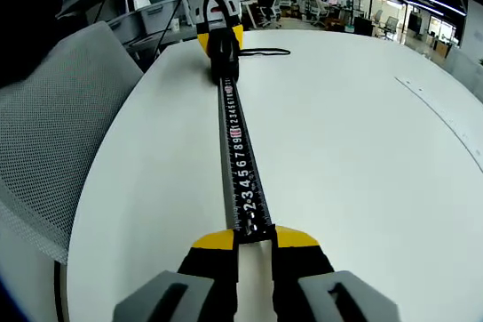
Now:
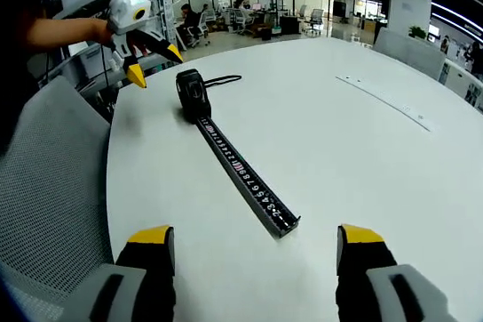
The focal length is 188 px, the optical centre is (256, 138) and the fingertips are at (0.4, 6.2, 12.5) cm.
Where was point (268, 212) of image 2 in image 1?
[239, 200]
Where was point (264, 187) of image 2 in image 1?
[252, 165]
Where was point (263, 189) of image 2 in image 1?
[249, 168]
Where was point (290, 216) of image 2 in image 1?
[265, 219]
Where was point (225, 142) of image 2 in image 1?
[236, 104]
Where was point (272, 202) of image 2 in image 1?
[251, 189]
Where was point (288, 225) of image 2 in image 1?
[256, 230]
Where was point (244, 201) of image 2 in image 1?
[220, 177]
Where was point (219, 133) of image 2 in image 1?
[235, 95]
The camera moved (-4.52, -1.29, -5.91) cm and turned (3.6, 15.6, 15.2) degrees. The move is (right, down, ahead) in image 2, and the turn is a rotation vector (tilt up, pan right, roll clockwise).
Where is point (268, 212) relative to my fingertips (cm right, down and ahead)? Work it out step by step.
Match in image 1: (239, 200)
Lens distortion: small
Without the rotation = (239, 200) rotated by (-3.6, -15.6, -15.2) degrees = (205, 227)
Disparity in x = 205 - 268 = -63 px
Pixels from centre = 205 - 256 = -51 px
Depth = (focal length · move right - pixels from centre · move ahead) / disparity = (188 · (-4.52) - (-51) · (-5.91)) / (-63) = (-849.76 - 301.41) / (-63) = -1151.17 / (-63) = 18.3 cm
Right of the camera ≈ 1.2 cm
Down from the camera ≈ 7.5 cm
Offset = (right, down, depth) - fingertips = (1.2, 7.5, 18.3) - (0.4, 6.2, 12.5) = (0.8, 1.3, 5.8) cm
If I closed now, would that point be between the fingertips? no
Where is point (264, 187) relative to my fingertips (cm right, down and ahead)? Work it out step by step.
Match in image 1: (252, 165)
Lens distortion: small
Without the rotation = (252, 165) rotated by (-3.6, -15.6, -15.2) degrees = (209, 186)
Disparity in x = 209 - 264 = -55 px
Pixels from centre = 209 - 256 = -47 px
Depth = (focal length · move right - pixels from centre · move ahead) / disparity = (188 · (-4.52) - (-47) · (-5.91)) / (-55) = (-849.76 - 277.77) / (-55) = -1127.53 / (-55) = 20.5 cm
Right of the camera = (x - centre x) · depth / focal length = (264 - 256) · 20.5 / 188 = 0.9 cm
Down from the camera = (y - centre y) · depth / focal length = (187 - 138) · 20.5 / 188 = 5.3 cm
Offset = (right, down, depth) - fingertips = (0.9, 5.3, 20.5) - (0.4, 6.2, 12.5) = (0.5, -0.9, 8.0) cm
If I closed now, would that point be between the fingertips? no
